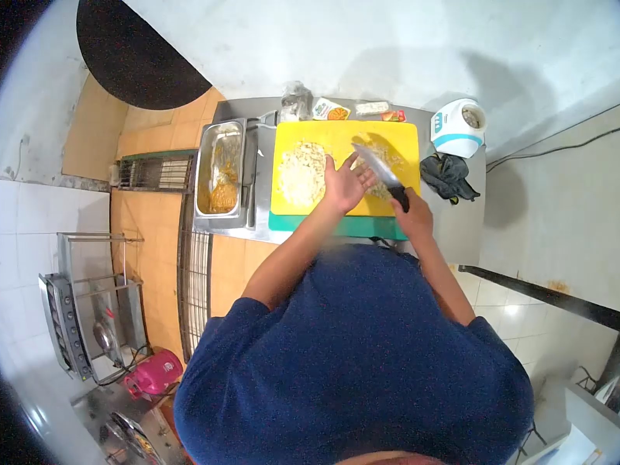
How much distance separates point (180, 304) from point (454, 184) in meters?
2.026

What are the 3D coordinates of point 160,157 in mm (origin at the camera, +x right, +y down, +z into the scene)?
(-1226, -592, 1588)

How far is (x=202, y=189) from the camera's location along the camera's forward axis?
28.77 inches

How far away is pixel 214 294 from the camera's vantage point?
5.391 ft

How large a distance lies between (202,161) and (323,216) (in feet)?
1.674

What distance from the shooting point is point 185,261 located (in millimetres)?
1680

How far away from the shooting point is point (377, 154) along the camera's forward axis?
0.643 meters

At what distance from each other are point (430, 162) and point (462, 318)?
469mm

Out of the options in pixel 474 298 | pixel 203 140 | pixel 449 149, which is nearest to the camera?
pixel 449 149

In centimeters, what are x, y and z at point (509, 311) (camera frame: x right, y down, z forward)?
(161.6, 66.4, 136.1)

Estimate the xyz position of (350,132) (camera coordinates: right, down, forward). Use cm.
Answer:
(11.8, -30.5, 67.4)

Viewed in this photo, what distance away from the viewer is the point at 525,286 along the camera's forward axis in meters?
0.625

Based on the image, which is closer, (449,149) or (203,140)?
(449,149)

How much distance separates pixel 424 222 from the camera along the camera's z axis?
1.640ft

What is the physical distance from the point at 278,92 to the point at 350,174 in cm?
37.9

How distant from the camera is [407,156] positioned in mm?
641

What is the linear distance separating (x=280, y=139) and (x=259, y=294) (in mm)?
496

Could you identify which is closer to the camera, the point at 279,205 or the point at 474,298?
the point at 279,205

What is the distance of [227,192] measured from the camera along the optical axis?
0.750m

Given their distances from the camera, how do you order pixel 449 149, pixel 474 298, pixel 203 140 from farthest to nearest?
pixel 474 298
pixel 203 140
pixel 449 149

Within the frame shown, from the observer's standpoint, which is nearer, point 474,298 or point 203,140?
point 203,140

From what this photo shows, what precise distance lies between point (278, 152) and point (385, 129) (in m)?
0.338

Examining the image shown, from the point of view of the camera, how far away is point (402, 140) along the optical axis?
0.643 m
